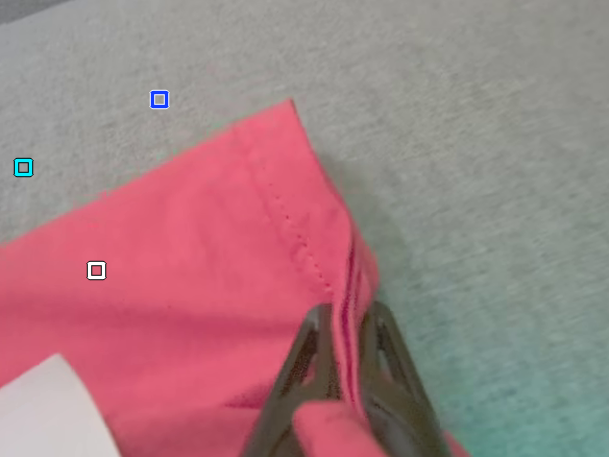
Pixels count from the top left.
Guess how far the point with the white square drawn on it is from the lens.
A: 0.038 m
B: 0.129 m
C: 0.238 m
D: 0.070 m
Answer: B: 0.129 m
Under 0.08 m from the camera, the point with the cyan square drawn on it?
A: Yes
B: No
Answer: B: No
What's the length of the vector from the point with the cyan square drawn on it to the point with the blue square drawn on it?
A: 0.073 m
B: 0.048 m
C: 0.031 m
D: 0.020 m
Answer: B: 0.048 m
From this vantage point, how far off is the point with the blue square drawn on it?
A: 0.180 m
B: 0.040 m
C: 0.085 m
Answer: A: 0.180 m
